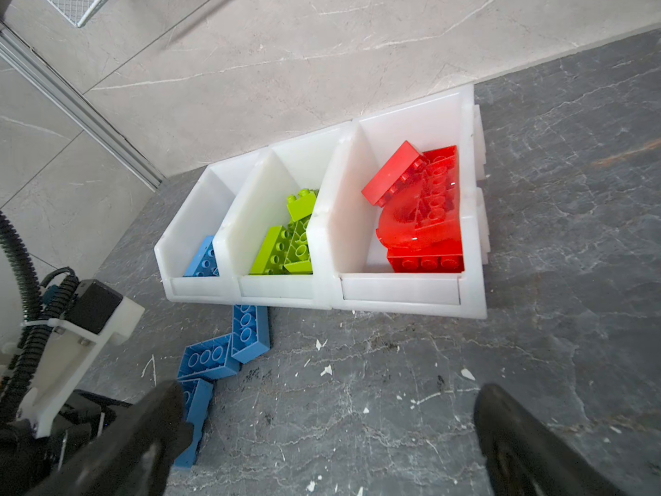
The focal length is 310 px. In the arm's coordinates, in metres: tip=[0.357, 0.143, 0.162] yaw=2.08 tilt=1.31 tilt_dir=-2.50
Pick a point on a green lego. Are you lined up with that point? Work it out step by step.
Green lego: at (300, 205)
Going straight down, the gripper lands at: (440, 480)
Gap right in the image ≈ -0.077 m
Gap up in the image ≈ 0.216 m
Image right, in the arm's axes = (cos(yaw), sin(yaw)) = (cos(2.08), sin(2.08)) = (-0.487, 0.873)
Image up, in the arm's axes = (-sin(yaw), cos(yaw)) = (-0.873, -0.487)
Move = gap right × image right + gap up × image up = -0.077 × (-0.487, 0.873) + 0.216 × (-0.873, -0.487) = (-0.151, -0.172) m
Target = tip + move = (0.357, 0.143) + (-0.151, -0.172) = (0.206, -0.029) m
Length of the move = √((-0.151)² + (-0.172)²) = 0.229 m
Lined up (within 0.02 m)? 0.229 ≥ 0.02, so no
